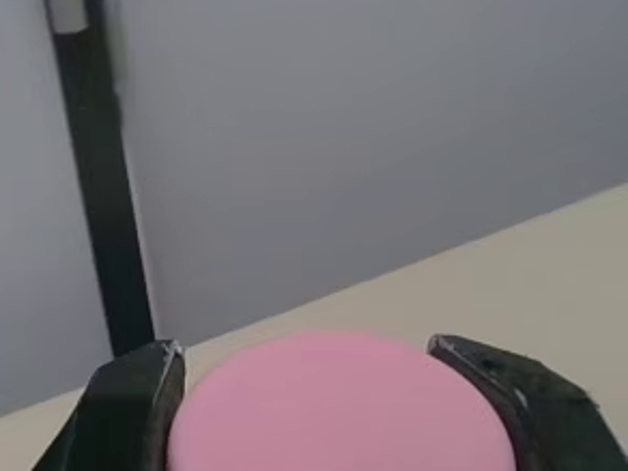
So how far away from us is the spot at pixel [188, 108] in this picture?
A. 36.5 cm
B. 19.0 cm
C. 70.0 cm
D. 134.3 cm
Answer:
C. 70.0 cm
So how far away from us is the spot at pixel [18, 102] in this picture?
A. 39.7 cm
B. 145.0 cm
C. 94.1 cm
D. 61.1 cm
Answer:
D. 61.1 cm
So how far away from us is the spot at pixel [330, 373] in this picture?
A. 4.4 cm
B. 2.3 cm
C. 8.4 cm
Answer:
C. 8.4 cm
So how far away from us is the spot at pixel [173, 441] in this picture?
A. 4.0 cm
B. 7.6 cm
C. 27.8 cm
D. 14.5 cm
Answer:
B. 7.6 cm
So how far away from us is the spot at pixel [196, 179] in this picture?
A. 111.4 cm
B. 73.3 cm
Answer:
B. 73.3 cm
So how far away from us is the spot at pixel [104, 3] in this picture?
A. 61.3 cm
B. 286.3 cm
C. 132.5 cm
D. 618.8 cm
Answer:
A. 61.3 cm
